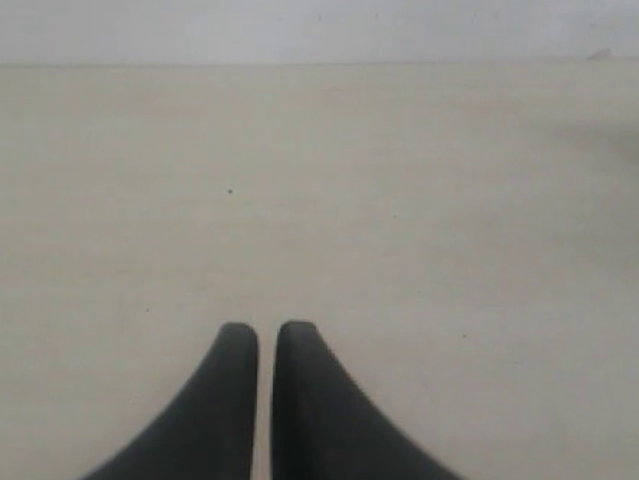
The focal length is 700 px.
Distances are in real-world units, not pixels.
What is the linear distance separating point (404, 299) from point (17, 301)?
22.0 centimetres

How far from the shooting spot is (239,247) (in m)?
0.445

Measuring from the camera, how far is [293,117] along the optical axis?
600 mm

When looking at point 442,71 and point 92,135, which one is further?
point 442,71

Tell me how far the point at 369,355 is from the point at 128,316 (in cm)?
13.4

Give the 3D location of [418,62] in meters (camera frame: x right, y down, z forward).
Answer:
(0.098, -0.177, 0.707)

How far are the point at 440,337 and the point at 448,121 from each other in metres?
0.266

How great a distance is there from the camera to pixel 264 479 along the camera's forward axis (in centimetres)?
31.0

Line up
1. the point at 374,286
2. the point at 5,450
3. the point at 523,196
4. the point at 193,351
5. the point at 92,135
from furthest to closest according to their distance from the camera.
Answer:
the point at 92,135 → the point at 523,196 → the point at 374,286 → the point at 193,351 → the point at 5,450

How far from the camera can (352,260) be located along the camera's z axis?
17.26 inches

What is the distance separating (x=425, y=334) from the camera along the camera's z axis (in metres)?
0.388

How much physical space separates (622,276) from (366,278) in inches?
5.93

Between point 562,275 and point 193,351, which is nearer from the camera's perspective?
point 193,351

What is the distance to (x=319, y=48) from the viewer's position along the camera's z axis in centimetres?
69.0

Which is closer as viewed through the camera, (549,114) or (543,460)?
(543,460)

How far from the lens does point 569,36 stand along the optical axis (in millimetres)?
705

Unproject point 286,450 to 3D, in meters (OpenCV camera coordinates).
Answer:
(-0.005, 0.028, 0.097)

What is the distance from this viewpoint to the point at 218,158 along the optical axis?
0.537 metres

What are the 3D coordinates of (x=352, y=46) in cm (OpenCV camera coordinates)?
(3.2, -19.0, 69.2)

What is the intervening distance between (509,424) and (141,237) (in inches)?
9.68

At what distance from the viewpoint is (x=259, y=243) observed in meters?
0.449

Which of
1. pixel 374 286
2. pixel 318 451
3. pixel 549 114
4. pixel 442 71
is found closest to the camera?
pixel 318 451

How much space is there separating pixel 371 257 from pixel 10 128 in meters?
0.330
